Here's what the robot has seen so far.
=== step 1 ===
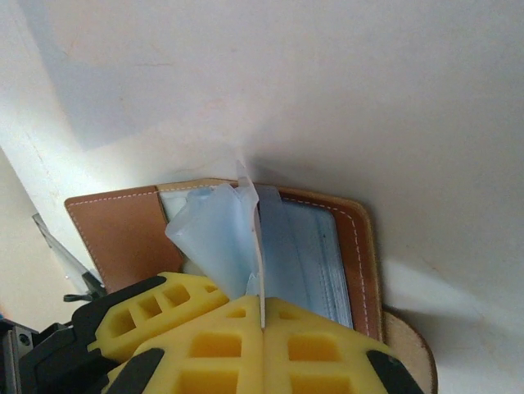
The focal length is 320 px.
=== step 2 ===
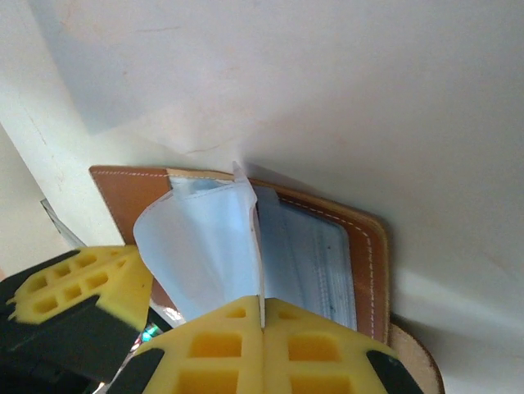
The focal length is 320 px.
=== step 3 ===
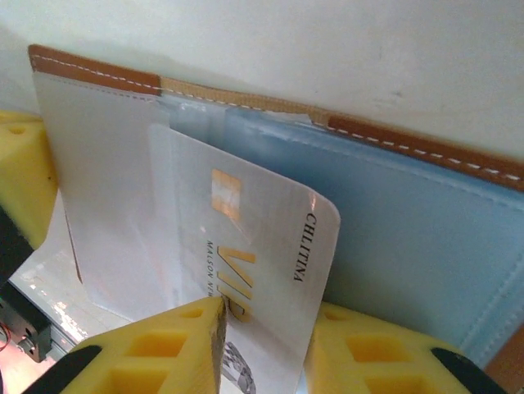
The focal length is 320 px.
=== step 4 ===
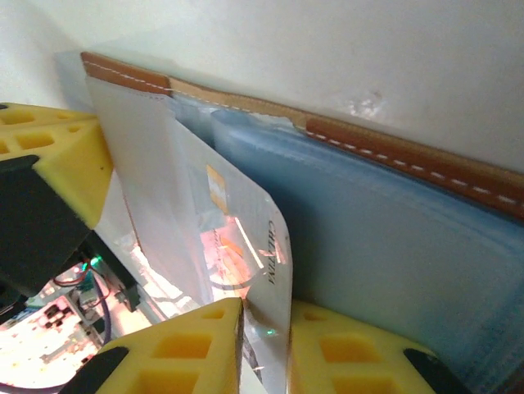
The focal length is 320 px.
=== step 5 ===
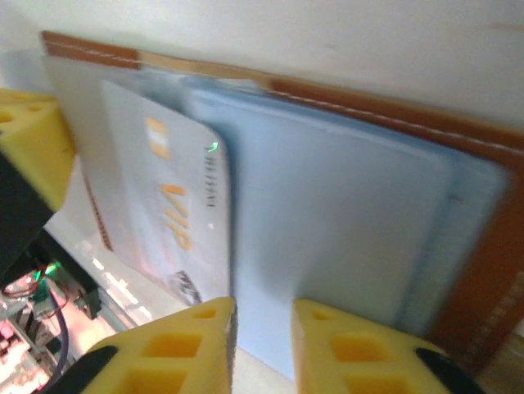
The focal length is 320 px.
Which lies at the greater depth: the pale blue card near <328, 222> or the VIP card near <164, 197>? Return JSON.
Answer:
{"result": "VIP card"}
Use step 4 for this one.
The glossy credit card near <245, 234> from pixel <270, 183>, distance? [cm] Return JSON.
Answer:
{"result_cm": 1.6}
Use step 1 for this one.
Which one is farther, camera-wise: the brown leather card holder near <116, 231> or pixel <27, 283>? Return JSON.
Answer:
{"result": "pixel <27, 283>"}
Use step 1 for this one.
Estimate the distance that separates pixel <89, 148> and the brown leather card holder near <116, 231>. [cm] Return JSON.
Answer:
{"result_cm": 8.0}
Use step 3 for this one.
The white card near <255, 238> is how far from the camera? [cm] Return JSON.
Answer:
{"result_cm": 7.7}
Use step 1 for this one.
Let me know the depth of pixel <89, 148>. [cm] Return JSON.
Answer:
{"result_cm": 21.9}
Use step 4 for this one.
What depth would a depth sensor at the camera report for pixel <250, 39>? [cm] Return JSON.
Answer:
{"result_cm": 6.5}
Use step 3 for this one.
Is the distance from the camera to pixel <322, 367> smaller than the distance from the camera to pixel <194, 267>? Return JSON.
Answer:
{"result": true}
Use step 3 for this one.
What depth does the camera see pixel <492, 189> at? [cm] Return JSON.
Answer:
{"result_cm": 5.9}
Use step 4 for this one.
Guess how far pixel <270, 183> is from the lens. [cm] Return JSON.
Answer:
{"result_cm": 7.3}
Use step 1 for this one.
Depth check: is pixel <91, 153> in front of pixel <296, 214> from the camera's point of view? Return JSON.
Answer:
{"result": false}
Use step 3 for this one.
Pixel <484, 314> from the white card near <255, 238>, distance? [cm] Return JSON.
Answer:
{"result_cm": 5.3}
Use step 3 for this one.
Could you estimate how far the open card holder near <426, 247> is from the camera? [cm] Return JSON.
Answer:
{"result_cm": 6.8}
